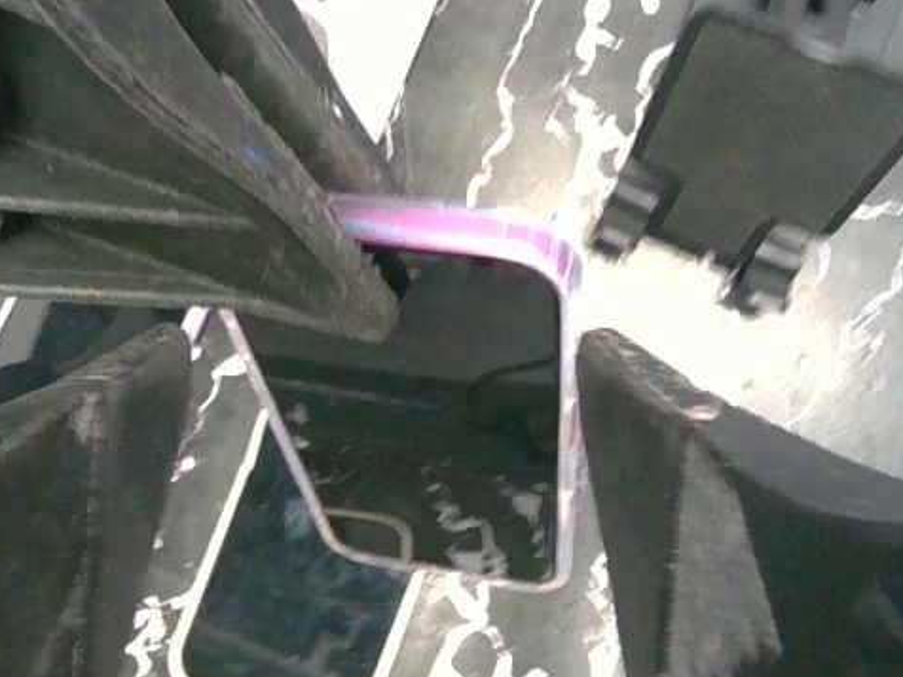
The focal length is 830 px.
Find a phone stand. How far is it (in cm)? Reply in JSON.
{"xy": [780, 124], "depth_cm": 23.6}
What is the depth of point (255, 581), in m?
0.301
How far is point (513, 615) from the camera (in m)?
0.294
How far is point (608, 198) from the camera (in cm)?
30.6
